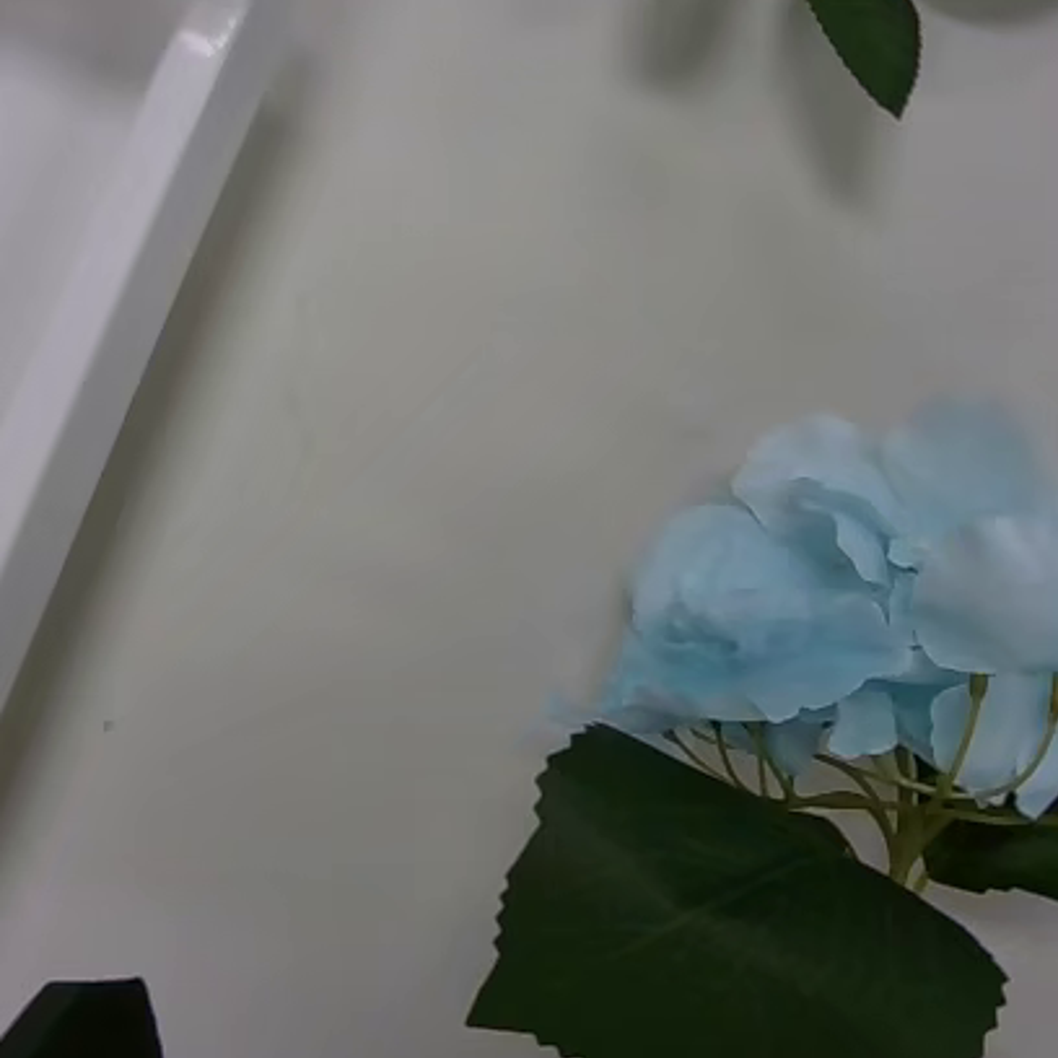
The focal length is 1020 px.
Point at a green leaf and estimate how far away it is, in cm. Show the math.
Location: (654, 924)
Edges: (516, 867), (979, 1055)
Size in the image = sqrt((979 - 516)^2 + (1055 - 867)^2) = 500 px
Real size: about 8.4 cm
Distance from the camera = focal length * real size / size in the image = 1020 * 8.4 / 500 = 17.1 cm
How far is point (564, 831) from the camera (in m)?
0.178
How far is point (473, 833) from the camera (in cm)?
26.4
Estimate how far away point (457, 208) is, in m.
0.262
